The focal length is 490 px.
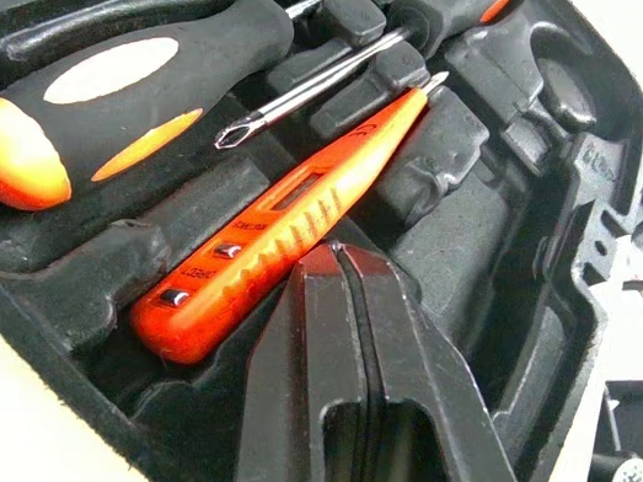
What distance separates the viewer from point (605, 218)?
138 millimetres

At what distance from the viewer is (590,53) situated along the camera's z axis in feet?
0.580

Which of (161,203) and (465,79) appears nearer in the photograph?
(161,203)

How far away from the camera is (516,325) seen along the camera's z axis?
0.120 meters

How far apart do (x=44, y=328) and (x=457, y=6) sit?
140 millimetres

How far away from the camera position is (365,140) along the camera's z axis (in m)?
0.113

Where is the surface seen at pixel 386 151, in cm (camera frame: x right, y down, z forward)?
(1.5, -2.1, 11.5)

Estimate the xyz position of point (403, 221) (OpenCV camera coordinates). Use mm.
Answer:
(20, -5, 119)

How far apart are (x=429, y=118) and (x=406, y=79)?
1.3cm

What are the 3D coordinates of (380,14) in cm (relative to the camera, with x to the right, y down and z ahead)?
(1.7, -6.5, 13.8)

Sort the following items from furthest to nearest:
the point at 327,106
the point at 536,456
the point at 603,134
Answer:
the point at 603,134 > the point at 327,106 > the point at 536,456

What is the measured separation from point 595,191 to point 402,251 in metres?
0.066

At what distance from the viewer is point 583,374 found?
111mm

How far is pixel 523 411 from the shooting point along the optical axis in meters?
0.104

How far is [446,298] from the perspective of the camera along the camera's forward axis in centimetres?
12.9

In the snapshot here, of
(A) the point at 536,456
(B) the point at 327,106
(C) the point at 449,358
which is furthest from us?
(B) the point at 327,106

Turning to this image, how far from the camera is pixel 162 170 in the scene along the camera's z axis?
0.110 metres

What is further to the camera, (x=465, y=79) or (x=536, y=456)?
(x=465, y=79)

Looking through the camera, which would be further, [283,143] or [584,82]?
[584,82]

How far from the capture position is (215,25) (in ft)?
0.370

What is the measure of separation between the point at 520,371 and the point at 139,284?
8.2 centimetres

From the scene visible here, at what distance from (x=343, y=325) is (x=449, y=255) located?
2.95 inches

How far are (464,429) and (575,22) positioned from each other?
0.171 metres
